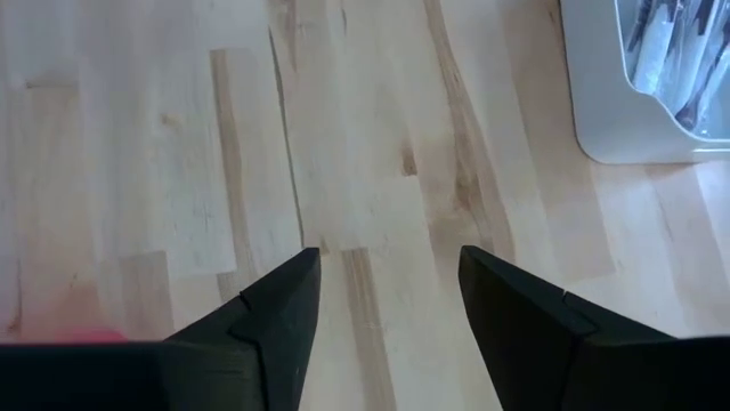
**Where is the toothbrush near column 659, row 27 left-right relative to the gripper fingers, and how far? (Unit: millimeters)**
right 175

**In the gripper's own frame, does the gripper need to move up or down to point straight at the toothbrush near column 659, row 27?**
up

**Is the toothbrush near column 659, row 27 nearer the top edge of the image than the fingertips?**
yes

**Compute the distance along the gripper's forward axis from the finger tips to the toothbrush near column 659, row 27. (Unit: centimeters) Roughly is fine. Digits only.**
16

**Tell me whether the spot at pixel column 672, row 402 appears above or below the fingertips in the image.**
below

